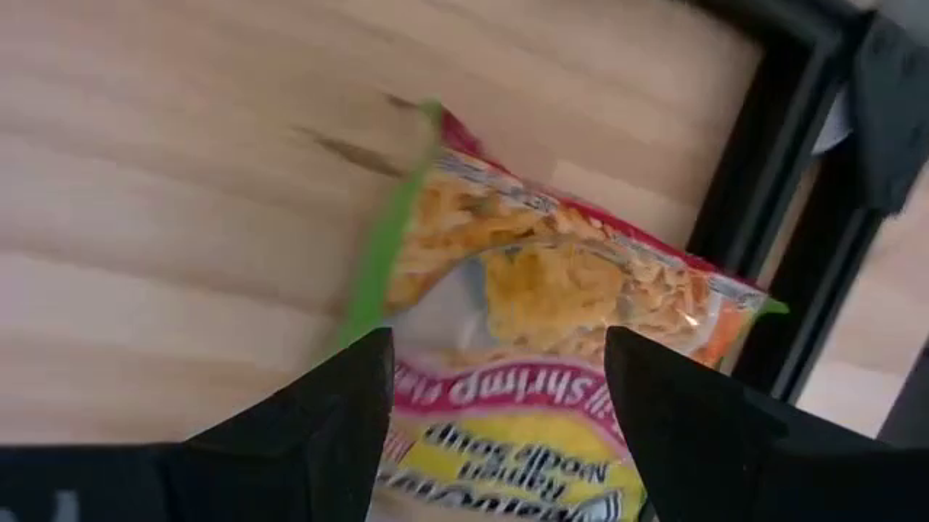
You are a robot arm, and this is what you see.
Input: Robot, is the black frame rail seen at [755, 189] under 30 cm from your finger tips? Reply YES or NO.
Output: YES
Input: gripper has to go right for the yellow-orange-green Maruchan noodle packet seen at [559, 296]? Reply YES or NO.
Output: YES
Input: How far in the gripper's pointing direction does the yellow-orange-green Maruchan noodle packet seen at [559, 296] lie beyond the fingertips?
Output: roughly 2.7 cm
